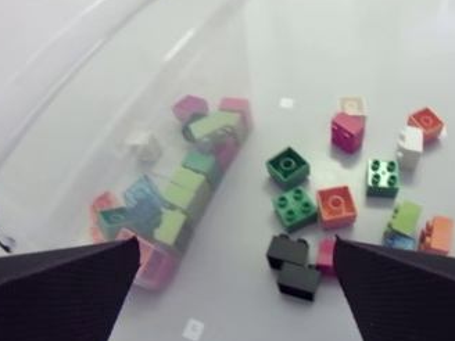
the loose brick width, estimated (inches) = 1.3
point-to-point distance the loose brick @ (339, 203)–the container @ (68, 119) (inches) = 11.1
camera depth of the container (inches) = 11.7
